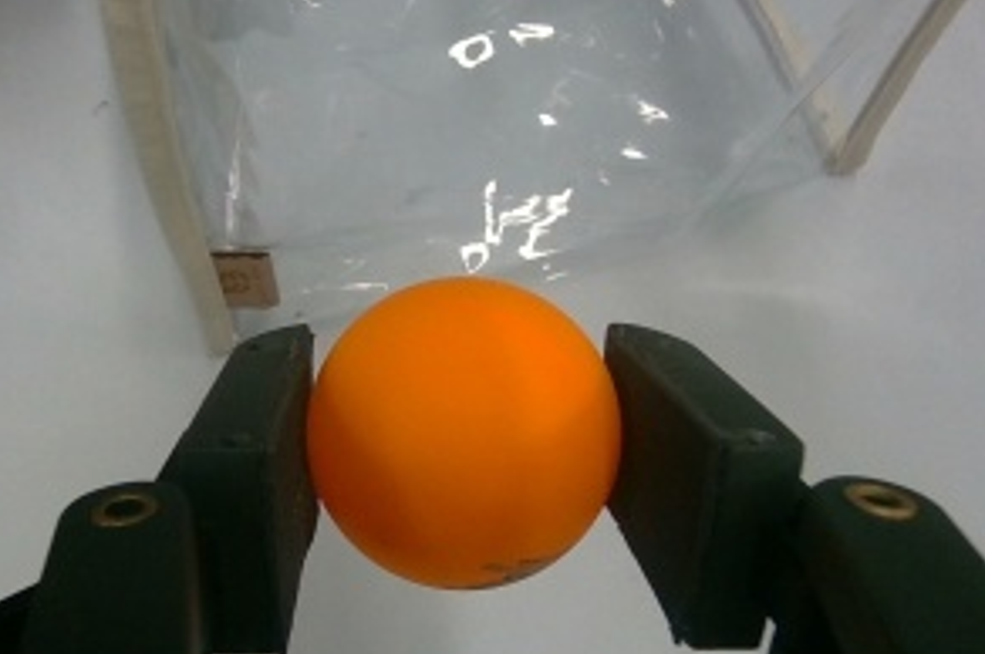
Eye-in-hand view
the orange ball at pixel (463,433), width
about 4.1 cm
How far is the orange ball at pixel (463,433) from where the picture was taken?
about 8.8 cm
